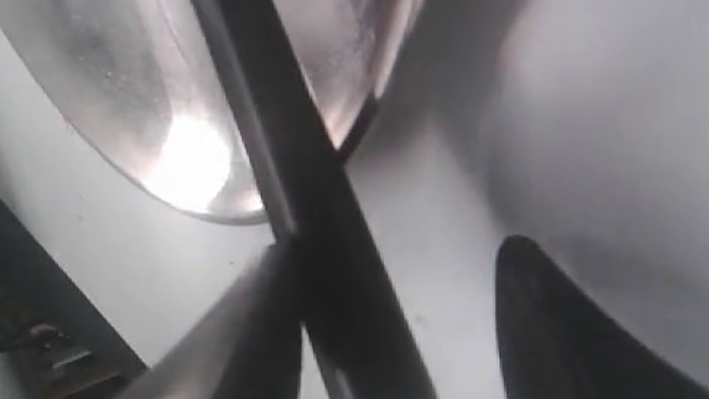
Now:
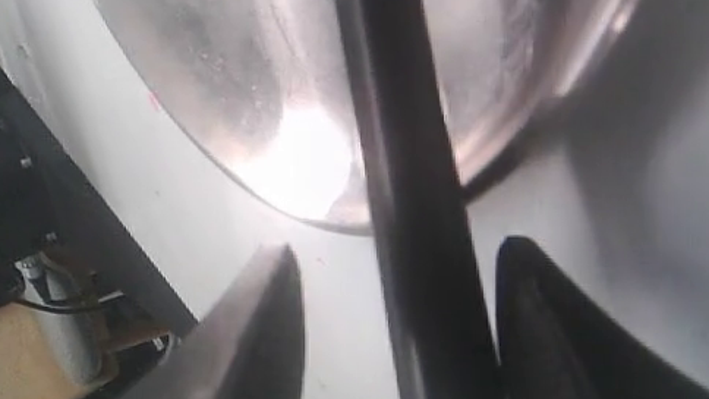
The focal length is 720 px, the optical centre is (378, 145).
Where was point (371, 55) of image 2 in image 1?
[227, 43]
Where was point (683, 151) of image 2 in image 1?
[502, 116]
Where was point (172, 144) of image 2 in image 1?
[89, 166]
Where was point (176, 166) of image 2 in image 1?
[94, 188]
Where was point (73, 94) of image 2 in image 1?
out of view
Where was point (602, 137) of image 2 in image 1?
[443, 111]
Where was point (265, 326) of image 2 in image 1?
on the gripper
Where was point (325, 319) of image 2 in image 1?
hidden
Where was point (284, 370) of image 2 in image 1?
on the gripper
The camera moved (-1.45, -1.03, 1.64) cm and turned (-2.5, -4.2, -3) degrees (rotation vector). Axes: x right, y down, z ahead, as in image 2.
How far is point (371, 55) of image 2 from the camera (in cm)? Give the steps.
Match in image 1: (227, 43)
Lens distortion: small
Without the rotation = (227, 43) rotated by (2.5, 4.2, 3) degrees = (287, 6)
Shift in x = 287 − 371 = -84 px
Pixels from centre = 287 − 378 = -91 px
Depth = (focal length × move right − pixels from centre × move ahead) ÷ shift = (720 × (-1.45) − (-91) × 1.64) ÷ (-84) = (-1044 − (-149.24)) ÷ (-84) = -894.76 ÷ (-84) = 10.7 cm
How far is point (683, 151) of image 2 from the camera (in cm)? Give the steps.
Match in image 1: (502, 116)
Lens distortion: small
Without the rotation = (502, 116) rotated by (2.5, 4.2, 3) degrees = (560, 92)
Shift in x = 560 − 683 = -123 px
Pixels from centre = 560 − 378 = 182 px
Depth = (focal length × move right − pixels from centre × move ahead) ÷ shift = (720 × (-1.45) − 182 × 1.64) ÷ (-123) = (-1044 − 298.48) ÷ (-123) = -1342.48 ÷ (-123) = 10.9 cm
